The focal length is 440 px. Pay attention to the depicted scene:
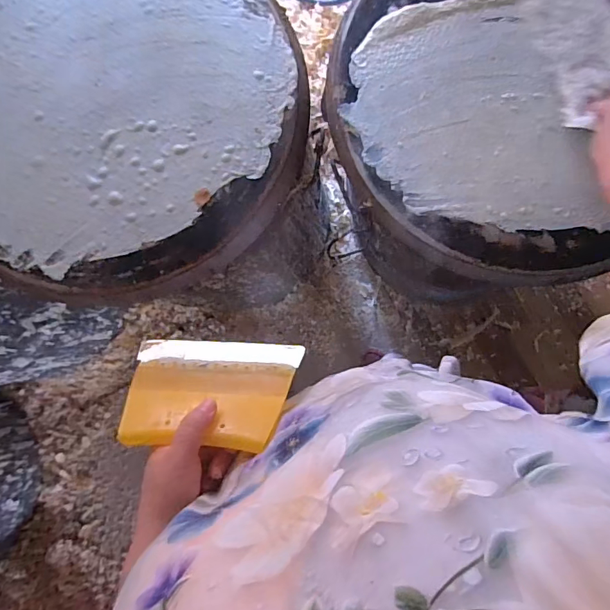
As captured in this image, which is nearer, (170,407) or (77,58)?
(170,407)

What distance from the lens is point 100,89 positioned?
671 millimetres

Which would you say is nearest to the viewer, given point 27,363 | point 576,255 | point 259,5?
point 576,255

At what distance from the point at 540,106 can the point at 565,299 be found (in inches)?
31.62

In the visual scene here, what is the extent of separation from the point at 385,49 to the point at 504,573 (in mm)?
674

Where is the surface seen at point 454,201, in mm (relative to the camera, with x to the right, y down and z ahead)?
(215, -148, 606)

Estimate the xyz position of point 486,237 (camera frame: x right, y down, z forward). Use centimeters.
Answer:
(26.0, -9.7, 60.1)

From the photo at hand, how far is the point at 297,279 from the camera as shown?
1332 millimetres

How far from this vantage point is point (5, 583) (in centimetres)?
139.2

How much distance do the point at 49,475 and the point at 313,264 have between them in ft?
3.255

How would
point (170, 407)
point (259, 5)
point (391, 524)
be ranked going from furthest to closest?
point (259, 5) > point (170, 407) > point (391, 524)

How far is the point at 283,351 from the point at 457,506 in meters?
0.278

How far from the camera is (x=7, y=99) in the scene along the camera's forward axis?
0.684 m

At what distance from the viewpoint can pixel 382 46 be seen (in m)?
0.634

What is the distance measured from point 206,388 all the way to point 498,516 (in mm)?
310

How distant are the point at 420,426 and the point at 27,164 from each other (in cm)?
67.9

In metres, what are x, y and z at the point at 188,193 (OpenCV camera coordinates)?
(-0.164, -0.162, 0.658)

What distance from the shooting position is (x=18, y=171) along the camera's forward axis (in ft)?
2.240

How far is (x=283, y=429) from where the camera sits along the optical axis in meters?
0.399

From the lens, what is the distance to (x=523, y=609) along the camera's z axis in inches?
6.00

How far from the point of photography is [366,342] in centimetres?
133.8

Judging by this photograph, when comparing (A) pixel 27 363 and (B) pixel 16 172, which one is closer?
(B) pixel 16 172
